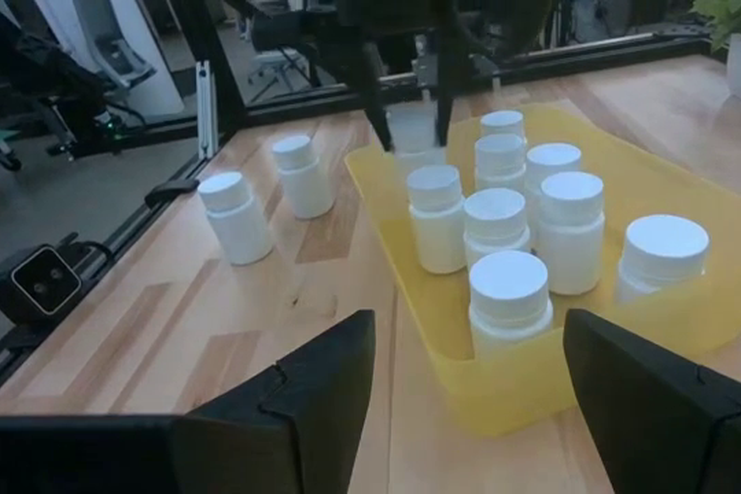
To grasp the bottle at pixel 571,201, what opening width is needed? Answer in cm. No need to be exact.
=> About 4 centimeters.
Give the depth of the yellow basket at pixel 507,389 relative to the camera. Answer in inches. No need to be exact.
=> About 8 inches.
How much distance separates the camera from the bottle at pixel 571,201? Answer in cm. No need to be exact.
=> About 25 centimeters.
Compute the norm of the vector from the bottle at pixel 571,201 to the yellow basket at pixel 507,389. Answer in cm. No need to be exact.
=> About 11 centimeters.
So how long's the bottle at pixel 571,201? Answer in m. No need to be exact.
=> About 0.08 meters.
